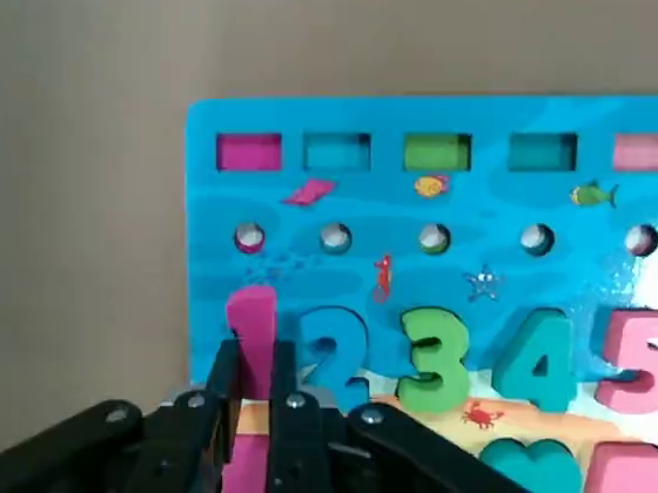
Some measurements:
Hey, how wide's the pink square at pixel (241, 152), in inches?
0.5
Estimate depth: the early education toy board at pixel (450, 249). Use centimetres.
17.4
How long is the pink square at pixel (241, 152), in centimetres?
2.4
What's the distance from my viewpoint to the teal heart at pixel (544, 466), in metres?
0.175
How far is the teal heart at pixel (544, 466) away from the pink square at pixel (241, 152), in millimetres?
169
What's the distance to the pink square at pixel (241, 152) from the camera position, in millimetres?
175
